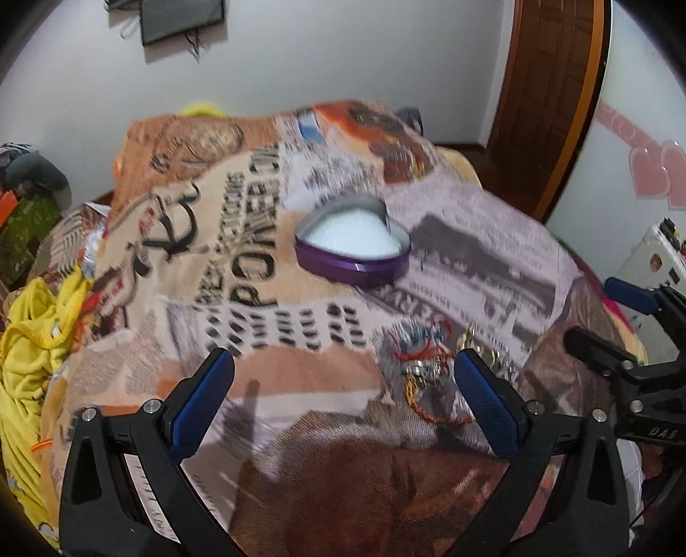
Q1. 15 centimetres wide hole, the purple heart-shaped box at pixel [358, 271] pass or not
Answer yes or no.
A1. yes

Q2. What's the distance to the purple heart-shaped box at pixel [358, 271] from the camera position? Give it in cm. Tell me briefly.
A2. The camera is 21.4 centimetres from the purple heart-shaped box at pixel [358, 271].

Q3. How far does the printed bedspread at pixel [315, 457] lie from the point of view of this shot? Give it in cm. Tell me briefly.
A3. Looks like 10.9 centimetres.

